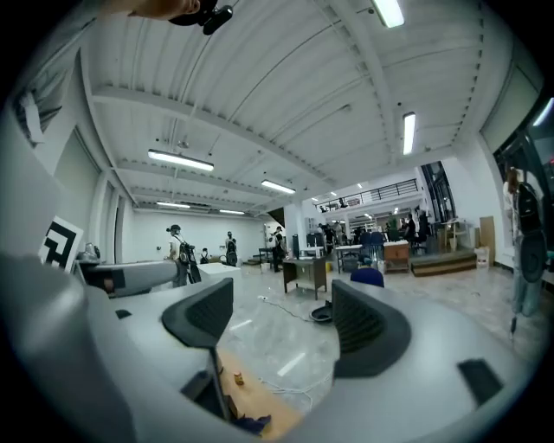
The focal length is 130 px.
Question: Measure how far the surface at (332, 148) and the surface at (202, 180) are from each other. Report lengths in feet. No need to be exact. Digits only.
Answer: 10

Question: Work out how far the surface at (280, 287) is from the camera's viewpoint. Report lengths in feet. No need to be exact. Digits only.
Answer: 9

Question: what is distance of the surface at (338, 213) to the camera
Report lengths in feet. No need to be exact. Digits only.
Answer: 16

